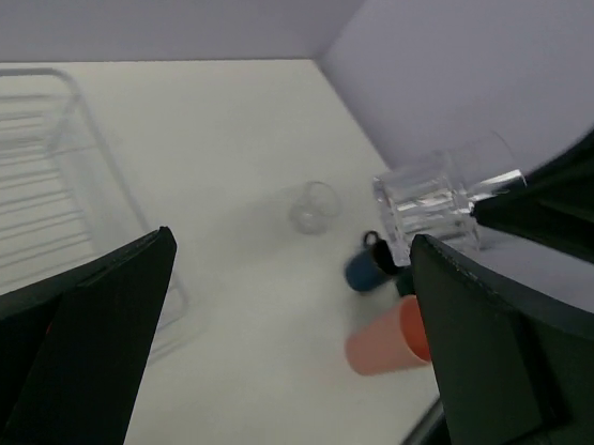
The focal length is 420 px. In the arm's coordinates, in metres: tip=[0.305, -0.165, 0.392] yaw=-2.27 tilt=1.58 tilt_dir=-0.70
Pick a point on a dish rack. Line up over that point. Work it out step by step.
Dish rack: pixel (50, 203)
Where the gripper would land: (93, 424)
Offset right in the picture: about -0.118 m
Offset up in the picture: about 0.216 m
Picture right, in the arm's axes = (cos(yaw), sin(yaw)) = (cos(-2.27), sin(-2.27)) = (-0.644, -0.765)
Picture up, in the arm's axes = (-sin(yaw), cos(yaw)) = (0.765, -0.644)
Move = offset right * picture right + offset up * picture up = -0.118 * (-0.644, -0.765) + 0.216 * (0.765, -0.644) = (0.241, -0.049) m
New position = tip + move = (0.305, -0.165) + (0.241, -0.049) = (0.546, -0.214) m
Distance to move = sqrt(0.241^2 + (-0.049)^2) = 0.246 m
Lined up to begin with (within 0.02 m)? 0.246 >= 0.02, so no
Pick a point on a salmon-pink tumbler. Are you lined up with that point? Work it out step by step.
Salmon-pink tumbler: pixel (391, 343)
Where the gripper would land: (93, 424)
Offset right in the picture: about 0.302 m
Offset up in the picture: about 0.109 m
Picture right, in the arm's axes = (cos(yaw), sin(yaw)) = (cos(-2.27), sin(-2.27)) = (-0.644, -0.765)
Picture up, in the arm's axes = (-sin(yaw), cos(yaw)) = (0.765, -0.644)
Move = offset right * picture right + offset up * picture up = 0.302 * (-0.644, -0.765) + 0.109 * (0.765, -0.644) = (-0.111, -0.301) m
New position = tip + move = (0.305, -0.165) + (-0.111, -0.301) = (0.194, -0.466) m
Distance to move = sqrt((-0.111)^2 + (-0.301)^2) = 0.321 m
Lined up (within 0.02 m)? 0.321 >= 0.02, so no
